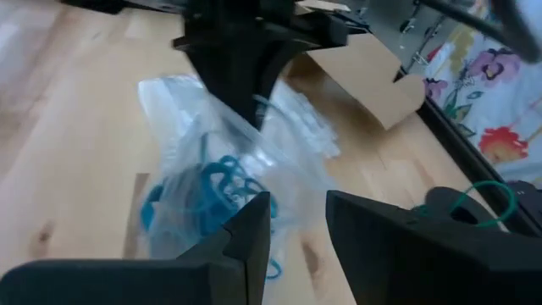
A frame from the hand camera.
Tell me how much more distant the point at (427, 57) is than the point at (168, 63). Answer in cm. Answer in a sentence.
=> How much farther the point at (427, 57) is than the point at (168, 63) from the camera: 108.0 cm.
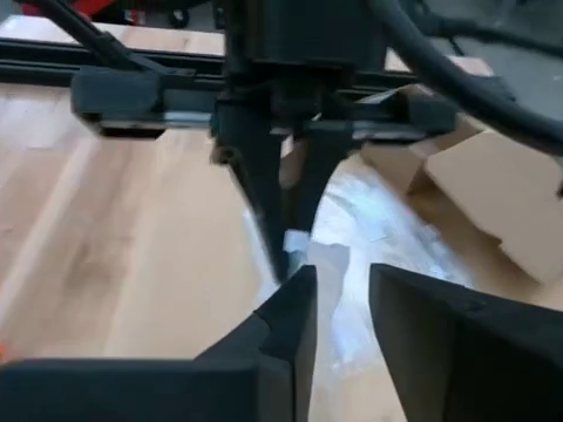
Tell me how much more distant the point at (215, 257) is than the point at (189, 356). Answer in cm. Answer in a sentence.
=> How much farther the point at (215, 257) is than the point at (189, 356) from the camera: 5.8 cm.
